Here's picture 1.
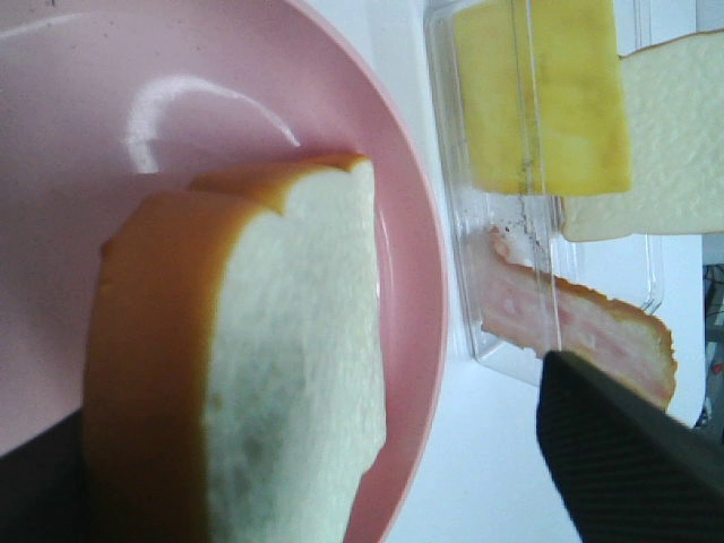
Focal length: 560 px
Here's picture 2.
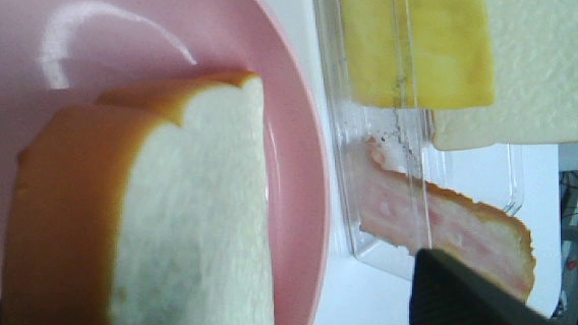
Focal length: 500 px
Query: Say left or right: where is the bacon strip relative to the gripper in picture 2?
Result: right
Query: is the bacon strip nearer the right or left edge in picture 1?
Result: right
